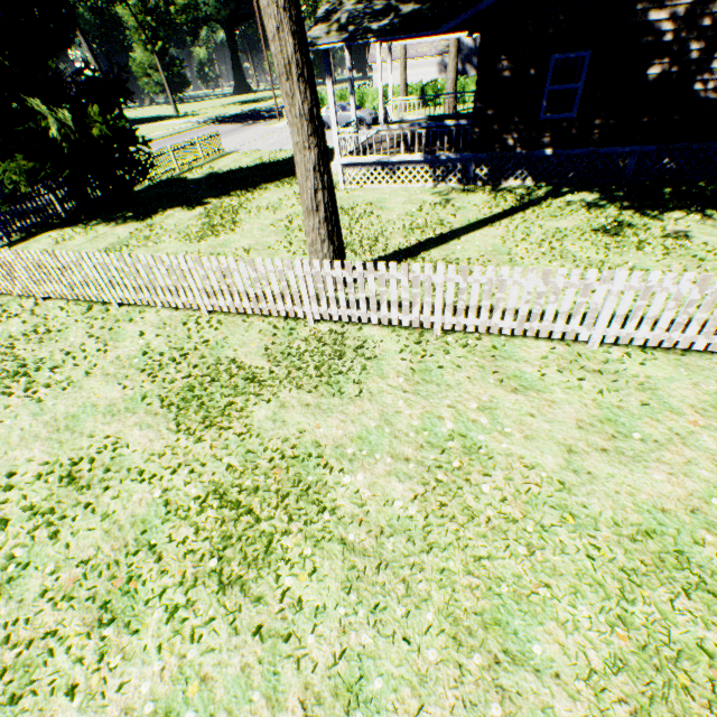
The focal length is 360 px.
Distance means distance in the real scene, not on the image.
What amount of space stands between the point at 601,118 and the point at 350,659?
14.9 meters

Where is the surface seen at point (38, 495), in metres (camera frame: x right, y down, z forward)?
(-4.23, 1.81, 4.74)

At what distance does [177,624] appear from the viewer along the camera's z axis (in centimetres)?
346

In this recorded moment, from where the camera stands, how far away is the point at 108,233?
1310 cm

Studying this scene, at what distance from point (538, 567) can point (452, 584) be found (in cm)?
88

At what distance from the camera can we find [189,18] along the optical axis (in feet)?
235

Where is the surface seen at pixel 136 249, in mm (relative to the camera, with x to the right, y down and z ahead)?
(-7168, -3521, 11555)

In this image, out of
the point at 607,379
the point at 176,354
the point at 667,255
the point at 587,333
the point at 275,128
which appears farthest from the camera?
the point at 275,128

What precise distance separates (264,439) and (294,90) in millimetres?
5647

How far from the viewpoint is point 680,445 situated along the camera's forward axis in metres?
4.41

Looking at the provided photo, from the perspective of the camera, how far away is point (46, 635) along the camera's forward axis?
137 inches

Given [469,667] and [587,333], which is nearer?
[469,667]

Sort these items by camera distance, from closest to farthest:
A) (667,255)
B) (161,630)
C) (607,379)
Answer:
(161,630) < (607,379) < (667,255)

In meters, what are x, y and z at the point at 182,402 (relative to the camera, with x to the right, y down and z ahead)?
(-2.88, 0.72, 5.84)

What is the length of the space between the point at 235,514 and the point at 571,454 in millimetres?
4173

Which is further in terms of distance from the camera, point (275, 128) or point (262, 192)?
point (275, 128)

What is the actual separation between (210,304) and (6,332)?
4.97 meters

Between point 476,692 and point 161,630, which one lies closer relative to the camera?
point 476,692

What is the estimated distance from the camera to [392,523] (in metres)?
4.01

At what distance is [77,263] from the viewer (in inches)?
313

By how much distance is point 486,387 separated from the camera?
5.46 m

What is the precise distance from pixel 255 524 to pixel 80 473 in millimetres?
2806

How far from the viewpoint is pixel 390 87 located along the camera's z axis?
20234 mm
